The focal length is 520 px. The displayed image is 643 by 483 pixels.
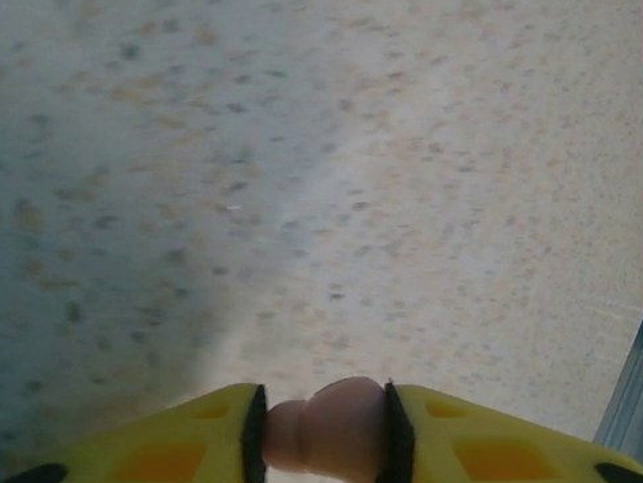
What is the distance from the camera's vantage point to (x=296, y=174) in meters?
0.11

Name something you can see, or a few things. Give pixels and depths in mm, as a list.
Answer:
- salmon-pink earbud (319, 419): 86 mm

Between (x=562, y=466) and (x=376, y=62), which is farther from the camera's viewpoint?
(x=376, y=62)

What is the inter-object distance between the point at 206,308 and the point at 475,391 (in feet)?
0.43

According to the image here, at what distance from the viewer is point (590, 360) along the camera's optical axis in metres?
0.31

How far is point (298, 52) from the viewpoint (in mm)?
105

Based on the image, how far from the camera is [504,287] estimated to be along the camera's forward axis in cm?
20.0

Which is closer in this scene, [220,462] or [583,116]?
[220,462]

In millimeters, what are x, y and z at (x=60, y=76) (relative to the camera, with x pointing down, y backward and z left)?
(-24, -73, 37)

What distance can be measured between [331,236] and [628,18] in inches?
9.35

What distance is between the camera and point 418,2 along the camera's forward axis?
0.429 ft

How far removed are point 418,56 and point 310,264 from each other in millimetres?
62

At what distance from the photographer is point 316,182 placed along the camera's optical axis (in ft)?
0.38

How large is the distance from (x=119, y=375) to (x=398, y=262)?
0.08 meters

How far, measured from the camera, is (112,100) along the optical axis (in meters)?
0.08

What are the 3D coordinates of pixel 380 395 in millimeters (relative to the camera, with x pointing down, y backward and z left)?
(26, -89, -10)

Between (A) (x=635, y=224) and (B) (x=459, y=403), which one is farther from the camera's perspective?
(A) (x=635, y=224)

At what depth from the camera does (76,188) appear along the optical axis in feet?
0.26
